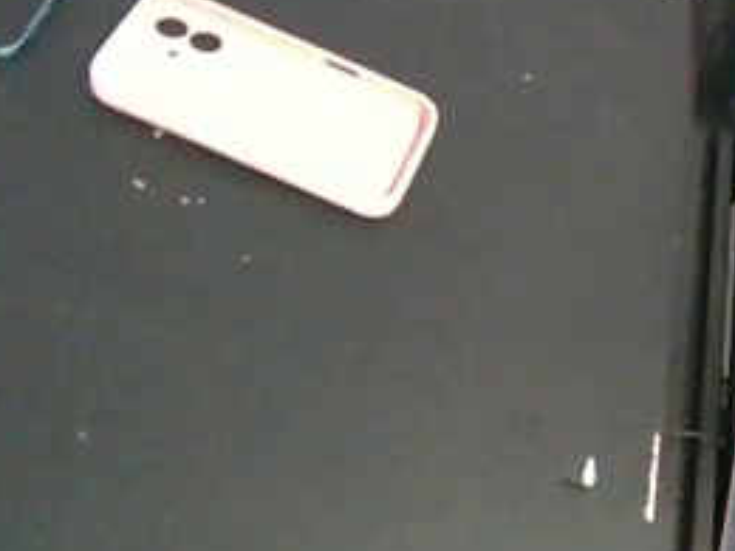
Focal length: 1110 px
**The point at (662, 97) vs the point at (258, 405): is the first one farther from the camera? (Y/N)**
Y

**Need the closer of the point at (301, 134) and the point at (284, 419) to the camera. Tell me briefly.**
The point at (284, 419) sits closer.

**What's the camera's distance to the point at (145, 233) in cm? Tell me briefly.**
I'd estimate 49.6 cm.

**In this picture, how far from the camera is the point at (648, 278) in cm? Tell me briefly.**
Approximately 53.7 cm.

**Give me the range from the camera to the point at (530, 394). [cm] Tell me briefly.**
It's about 48.6 cm away.

